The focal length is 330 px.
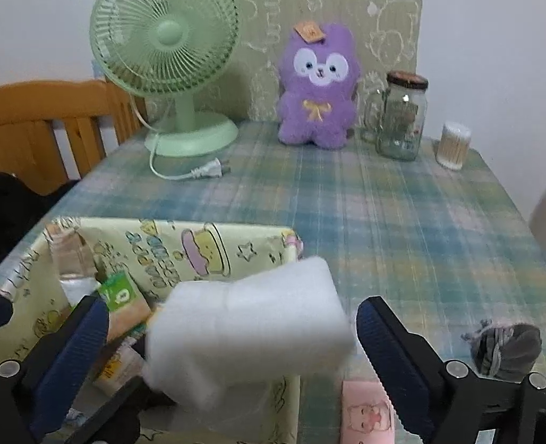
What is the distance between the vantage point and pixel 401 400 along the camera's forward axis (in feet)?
0.252

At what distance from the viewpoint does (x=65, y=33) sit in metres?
0.541

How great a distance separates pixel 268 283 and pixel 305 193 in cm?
29.3

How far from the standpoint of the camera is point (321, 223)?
0.391 meters

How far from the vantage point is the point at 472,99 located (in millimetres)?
545

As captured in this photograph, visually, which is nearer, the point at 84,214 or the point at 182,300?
the point at 182,300

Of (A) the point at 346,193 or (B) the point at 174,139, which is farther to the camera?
(B) the point at 174,139

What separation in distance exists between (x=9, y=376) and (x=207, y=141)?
515 millimetres

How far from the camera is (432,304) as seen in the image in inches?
11.54

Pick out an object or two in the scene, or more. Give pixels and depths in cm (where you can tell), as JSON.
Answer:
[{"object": "green fan", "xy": [165, 35], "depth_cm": 36.0}, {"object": "yellow cartoon-print basket", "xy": [22, 269], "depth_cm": 18.3}, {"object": "grey balled sock", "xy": [505, 346]}, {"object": "checked tablecloth", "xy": [420, 216], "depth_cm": 40.6}]

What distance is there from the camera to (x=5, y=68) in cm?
59.1

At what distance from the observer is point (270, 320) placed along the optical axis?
136 millimetres

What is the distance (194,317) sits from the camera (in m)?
0.135

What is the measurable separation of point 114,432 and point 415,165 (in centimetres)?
55.1

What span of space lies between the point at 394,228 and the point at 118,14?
0.453 metres

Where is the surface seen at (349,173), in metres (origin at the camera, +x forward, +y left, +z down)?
(0.486, -0.118, -0.072)

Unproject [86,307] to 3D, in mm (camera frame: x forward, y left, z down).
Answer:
(93, 61, 29)

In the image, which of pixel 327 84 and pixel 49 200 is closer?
pixel 327 84
